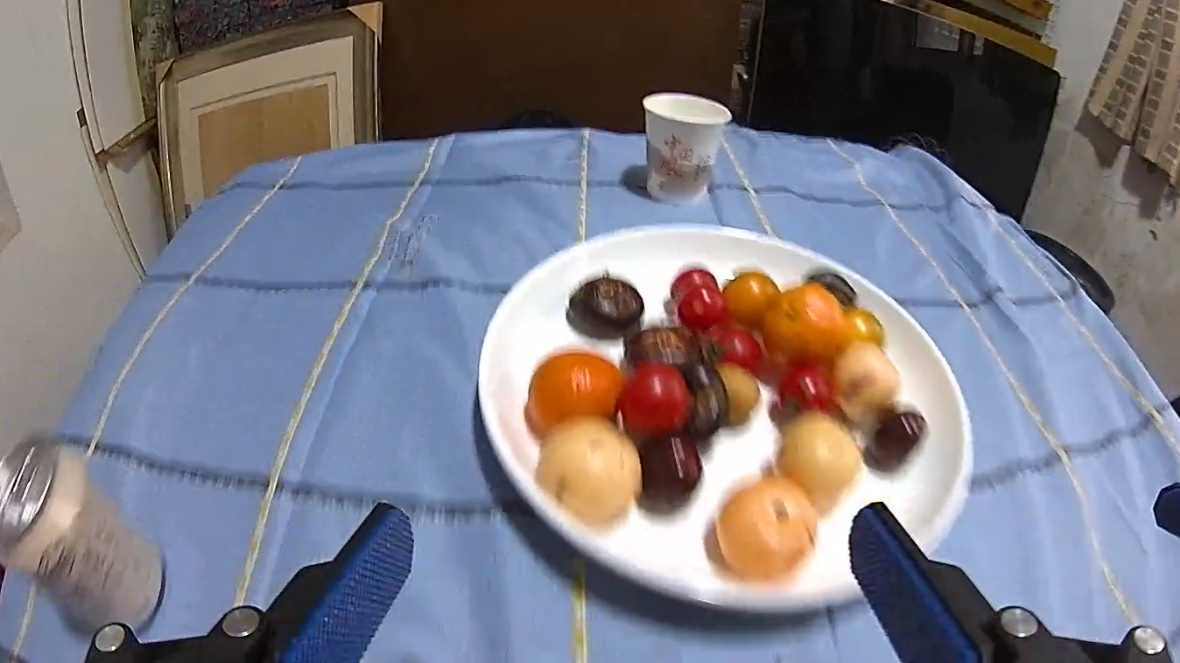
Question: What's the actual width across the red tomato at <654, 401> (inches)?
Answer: My estimate is 1.2 inches.

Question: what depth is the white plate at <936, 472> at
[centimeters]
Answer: Approximately 23.6 centimeters.

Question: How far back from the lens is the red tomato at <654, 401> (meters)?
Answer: About 0.223 meters.

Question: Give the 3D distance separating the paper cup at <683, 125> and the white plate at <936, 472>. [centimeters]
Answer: It comes to 31.2 centimeters.

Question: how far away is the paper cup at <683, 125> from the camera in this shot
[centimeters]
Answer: 39.7 centimeters from the camera.

